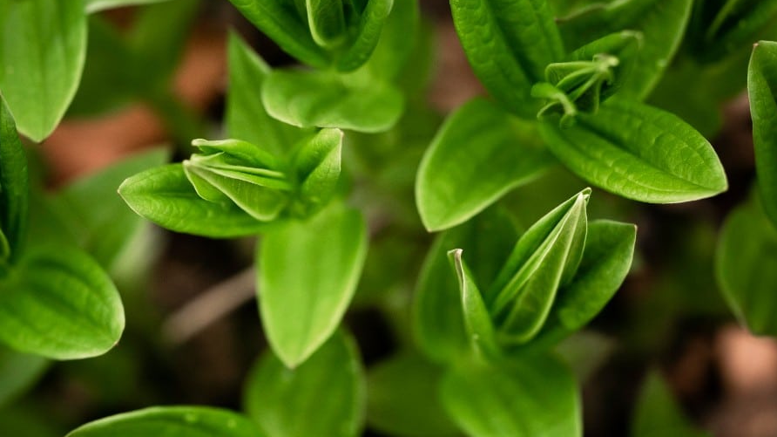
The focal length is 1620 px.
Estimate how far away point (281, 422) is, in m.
0.353
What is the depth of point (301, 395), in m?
0.349
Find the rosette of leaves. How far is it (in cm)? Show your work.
Location: (561, 92)
Opposite edges: (467, 58), (717, 156)
Apparent size = sqrt((717 - 467)^2 + (156 - 58)^2) = 269 px
Actual size: about 5.1 cm
Depth = focal length * actual size / apparent size = 1620 * 5.1 / 269 = 30.7 cm
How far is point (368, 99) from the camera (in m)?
0.324
